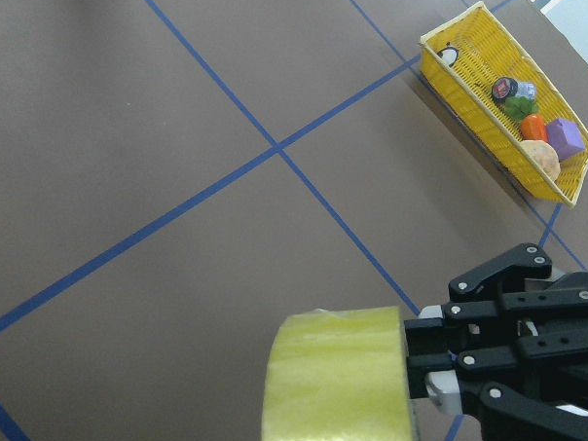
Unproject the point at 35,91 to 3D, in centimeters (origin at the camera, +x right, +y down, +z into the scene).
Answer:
(-26.6, -13.2, 46.0)

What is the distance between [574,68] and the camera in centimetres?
127.6

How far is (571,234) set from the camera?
34.13 inches

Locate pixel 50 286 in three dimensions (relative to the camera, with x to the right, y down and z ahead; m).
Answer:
(-0.213, 0.058, 0.391)

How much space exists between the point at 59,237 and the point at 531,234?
738mm

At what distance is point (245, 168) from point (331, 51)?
12.32 inches

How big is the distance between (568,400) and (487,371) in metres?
0.040

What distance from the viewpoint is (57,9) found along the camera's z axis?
20.32 inches

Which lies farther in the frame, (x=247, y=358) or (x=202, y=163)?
(x=202, y=163)

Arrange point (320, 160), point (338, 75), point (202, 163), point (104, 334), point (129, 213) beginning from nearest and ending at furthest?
point (104, 334)
point (129, 213)
point (202, 163)
point (320, 160)
point (338, 75)

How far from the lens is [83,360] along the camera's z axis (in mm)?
379

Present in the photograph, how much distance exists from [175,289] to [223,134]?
210mm

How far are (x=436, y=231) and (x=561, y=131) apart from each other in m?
0.398

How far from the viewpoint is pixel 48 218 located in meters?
0.414

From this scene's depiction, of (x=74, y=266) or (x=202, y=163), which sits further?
(x=202, y=163)

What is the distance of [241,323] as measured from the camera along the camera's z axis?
463 mm

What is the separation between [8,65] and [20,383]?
316 mm

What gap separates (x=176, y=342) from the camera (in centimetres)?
42.4

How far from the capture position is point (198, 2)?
2.095ft

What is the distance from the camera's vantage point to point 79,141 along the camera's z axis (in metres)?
0.461

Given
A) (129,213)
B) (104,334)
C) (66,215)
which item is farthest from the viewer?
(129,213)

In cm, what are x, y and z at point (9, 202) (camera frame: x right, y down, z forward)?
(-25.7, -1.7, 40.3)

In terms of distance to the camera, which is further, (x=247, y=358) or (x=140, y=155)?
(x=140, y=155)
